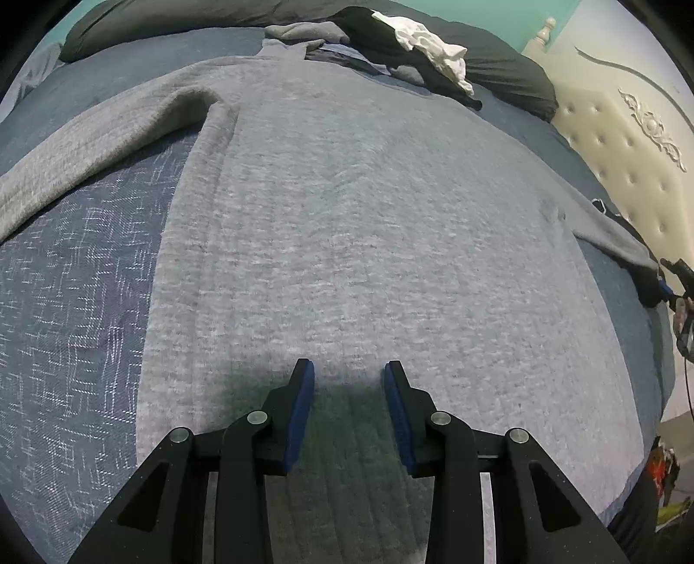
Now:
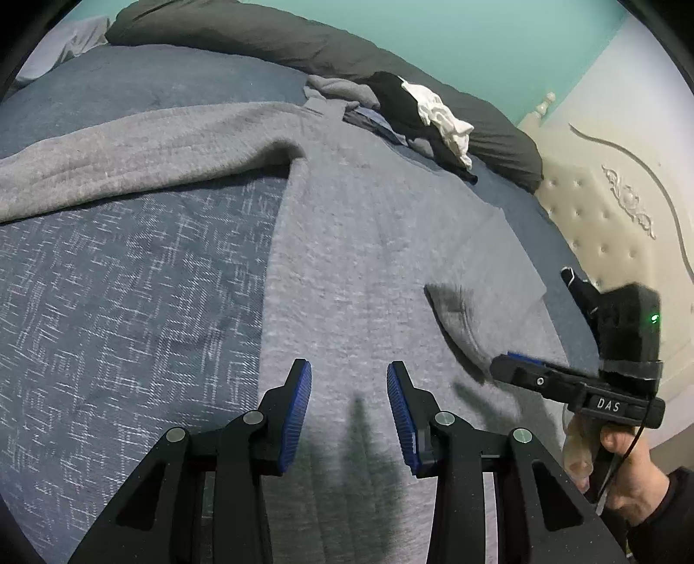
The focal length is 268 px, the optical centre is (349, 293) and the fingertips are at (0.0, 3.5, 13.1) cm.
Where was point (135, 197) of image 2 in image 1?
[55, 205]
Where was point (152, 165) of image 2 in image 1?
[70, 167]
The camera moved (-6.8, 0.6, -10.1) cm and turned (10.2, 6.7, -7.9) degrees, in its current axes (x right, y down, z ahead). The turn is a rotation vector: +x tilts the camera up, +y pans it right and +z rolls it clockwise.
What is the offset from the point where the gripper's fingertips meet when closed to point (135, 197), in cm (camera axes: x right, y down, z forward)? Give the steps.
Same point in image 1: (55, 205)
Lens distortion: too large to triangulate
Estimated depth: about 15.0 cm
Right of the camera: about -16.9 cm
Down from the camera: about -7.6 cm
Offset = (right, down, depth) - fingertips = (-16.9, -7.6, 15.0) - (0.0, 3.5, 13.1) = (-16.9, -11.1, 1.9) cm
Between the fingers? no
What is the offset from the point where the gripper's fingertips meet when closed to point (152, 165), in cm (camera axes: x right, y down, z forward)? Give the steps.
Same point in image 1: (70, 167)
Lens distortion: too large to triangulate
Estimated depth: about 16.1 cm
Right of the camera: about -16.6 cm
Down from the camera: about -10.8 cm
Offset = (right, down, depth) - fingertips = (-16.6, -10.8, 16.1) - (0.0, 3.5, 13.1) = (-16.6, -14.3, 3.0) cm
Between the fingers? no
